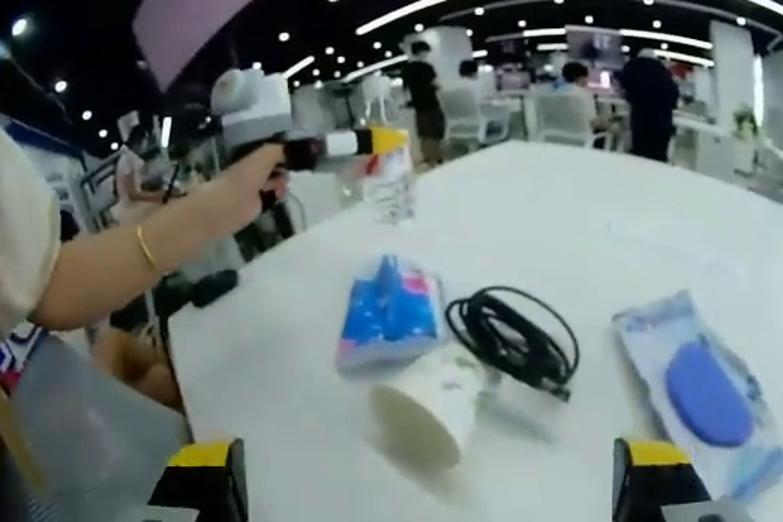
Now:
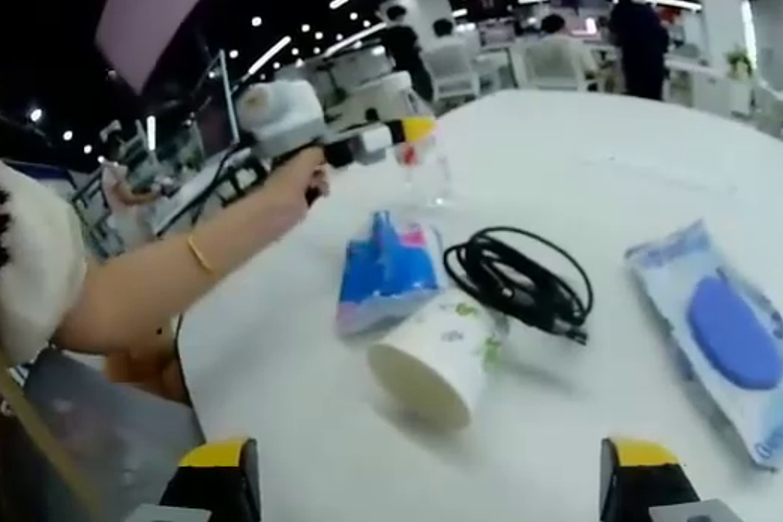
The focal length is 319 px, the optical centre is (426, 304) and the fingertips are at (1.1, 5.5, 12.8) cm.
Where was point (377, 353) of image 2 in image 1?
[379, 393]
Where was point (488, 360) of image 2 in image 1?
[480, 410]
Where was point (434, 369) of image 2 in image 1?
[432, 414]
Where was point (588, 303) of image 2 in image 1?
[574, 363]
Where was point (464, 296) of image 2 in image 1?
[463, 350]
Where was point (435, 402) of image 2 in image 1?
[430, 443]
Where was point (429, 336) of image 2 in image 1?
[430, 384]
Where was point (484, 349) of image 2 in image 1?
[477, 399]
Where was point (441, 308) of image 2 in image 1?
[442, 359]
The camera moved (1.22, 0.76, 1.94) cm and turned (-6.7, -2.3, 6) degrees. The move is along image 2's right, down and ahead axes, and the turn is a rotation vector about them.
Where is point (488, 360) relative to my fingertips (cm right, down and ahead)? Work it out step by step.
In image 1: (480, 410)
Lens distortion: too large to triangulate
Depth ≈ 17.5 cm
Right of the camera ≈ 3.5 cm
Down from the camera ≈ 3.2 cm
From the fingertips = (right, down, depth) − fingertips = (3.5, 3.2, 17.5) − (1.1, 5.5, 12.8) = (2.4, -2.3, 4.7) cm
Would closing now pinch that exact spot? no
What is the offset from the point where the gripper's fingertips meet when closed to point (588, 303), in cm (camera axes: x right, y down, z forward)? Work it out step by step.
In image 1: (574, 363)
Lens distortion: small
Without the rotation = (574, 363) rotated by (6.7, 2.3, -6) degrees = (591, 309)
Disparity in y = 309 − 303 = 6 px, too small to triangulate
Depth ≈ 21.1 cm
Right of the camera ≈ 11.8 cm
Down from the camera ≈ 0.0 cm
From the fingertips = (right, down, depth) − fingertips = (11.8, 0.0, 21.1) − (1.1, 5.5, 12.8) = (10.7, -5.5, 8.3) cm
Would closing now pinch that exact spot? no
